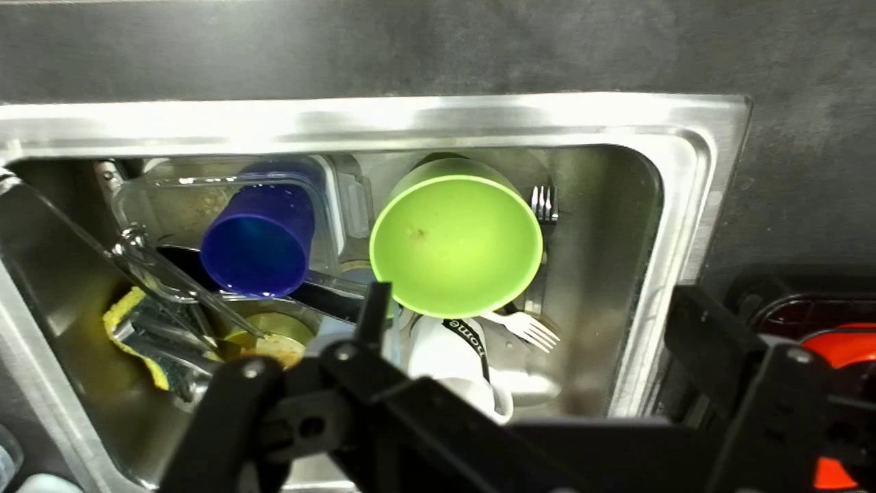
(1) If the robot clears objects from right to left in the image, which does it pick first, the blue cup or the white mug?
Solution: the white mug
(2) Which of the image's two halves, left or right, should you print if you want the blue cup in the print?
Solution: left
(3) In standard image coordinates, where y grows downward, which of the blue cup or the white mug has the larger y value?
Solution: the white mug
